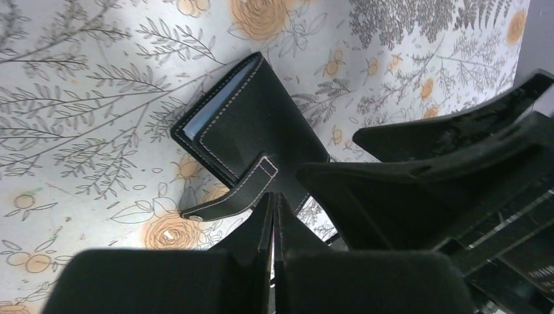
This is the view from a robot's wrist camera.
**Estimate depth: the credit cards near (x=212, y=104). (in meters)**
0.168 meters.

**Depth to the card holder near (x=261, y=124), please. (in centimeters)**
18.1 centimeters.

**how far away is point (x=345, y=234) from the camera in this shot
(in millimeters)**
159 millimeters.

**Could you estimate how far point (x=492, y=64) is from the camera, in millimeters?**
357 millimeters.

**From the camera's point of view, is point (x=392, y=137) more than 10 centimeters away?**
Yes.

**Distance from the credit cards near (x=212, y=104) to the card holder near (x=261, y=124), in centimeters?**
3.3 centimeters.

